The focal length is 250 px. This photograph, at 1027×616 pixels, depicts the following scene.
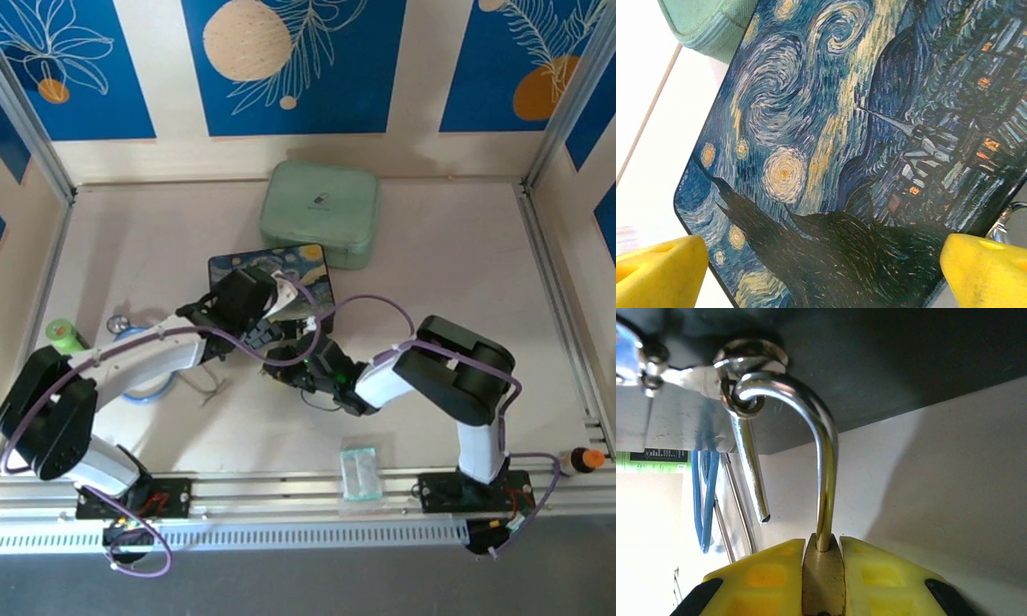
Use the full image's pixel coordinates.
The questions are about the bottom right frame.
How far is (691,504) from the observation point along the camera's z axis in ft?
1.345

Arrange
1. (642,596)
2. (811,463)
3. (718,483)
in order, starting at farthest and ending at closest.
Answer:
(642,596)
(718,483)
(811,463)

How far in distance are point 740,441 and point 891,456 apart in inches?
2.00

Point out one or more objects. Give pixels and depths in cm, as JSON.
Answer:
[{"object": "padlock", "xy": [823, 577], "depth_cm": 7.1}, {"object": "silver shackle", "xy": [824, 456], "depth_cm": 6.0}]

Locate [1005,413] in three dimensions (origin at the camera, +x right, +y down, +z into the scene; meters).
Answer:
(0.045, -0.012, 0.061)

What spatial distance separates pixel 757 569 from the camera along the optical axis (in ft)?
0.235

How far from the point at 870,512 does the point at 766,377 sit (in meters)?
0.066

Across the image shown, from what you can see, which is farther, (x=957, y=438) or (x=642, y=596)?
(x=642, y=596)

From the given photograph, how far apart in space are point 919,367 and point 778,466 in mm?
115

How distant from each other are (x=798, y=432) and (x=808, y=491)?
3.3 centimetres

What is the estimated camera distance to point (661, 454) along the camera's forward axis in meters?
0.376

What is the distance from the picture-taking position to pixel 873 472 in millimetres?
95

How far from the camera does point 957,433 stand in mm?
70

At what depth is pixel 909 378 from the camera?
0.059 metres

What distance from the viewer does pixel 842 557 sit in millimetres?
80

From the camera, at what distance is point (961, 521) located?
68mm

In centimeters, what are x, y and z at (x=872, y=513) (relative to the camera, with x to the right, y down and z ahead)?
(1.9, 1.9, 9.5)
